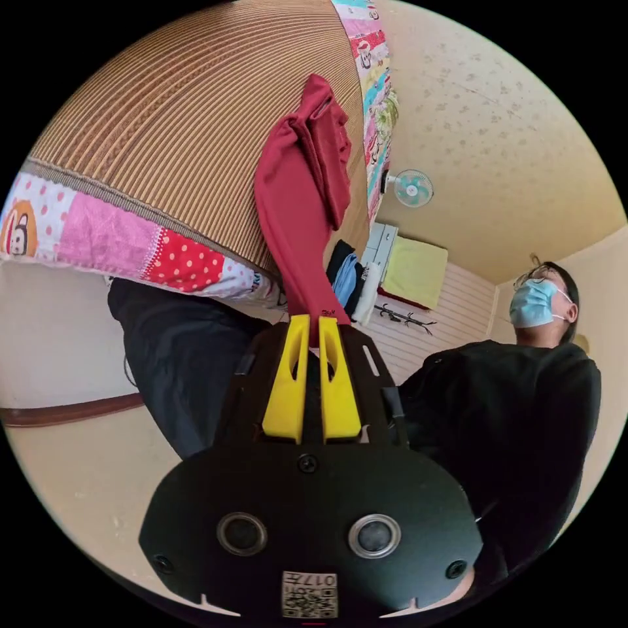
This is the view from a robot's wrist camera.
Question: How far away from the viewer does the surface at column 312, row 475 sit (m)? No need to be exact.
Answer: 0.04 m.

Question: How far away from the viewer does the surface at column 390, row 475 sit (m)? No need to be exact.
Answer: 0.04 m.

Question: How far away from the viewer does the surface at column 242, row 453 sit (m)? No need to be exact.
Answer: 0.05 m.

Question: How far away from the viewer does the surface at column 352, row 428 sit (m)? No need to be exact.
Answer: 0.06 m.

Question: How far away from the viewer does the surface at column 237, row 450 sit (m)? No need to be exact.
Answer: 0.05 m.

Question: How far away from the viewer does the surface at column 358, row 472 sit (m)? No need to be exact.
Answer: 0.04 m.

